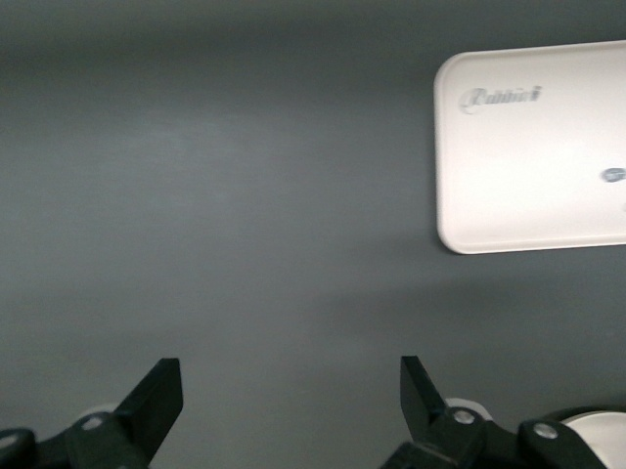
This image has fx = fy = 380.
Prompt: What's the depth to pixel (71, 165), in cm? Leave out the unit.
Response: 44

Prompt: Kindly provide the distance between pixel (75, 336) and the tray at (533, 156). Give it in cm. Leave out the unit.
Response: 59

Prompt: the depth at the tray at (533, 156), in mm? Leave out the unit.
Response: 429

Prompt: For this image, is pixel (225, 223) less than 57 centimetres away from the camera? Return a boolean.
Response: True

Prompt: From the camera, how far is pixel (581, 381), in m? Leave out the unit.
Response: 0.47

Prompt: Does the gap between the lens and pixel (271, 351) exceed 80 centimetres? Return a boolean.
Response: False

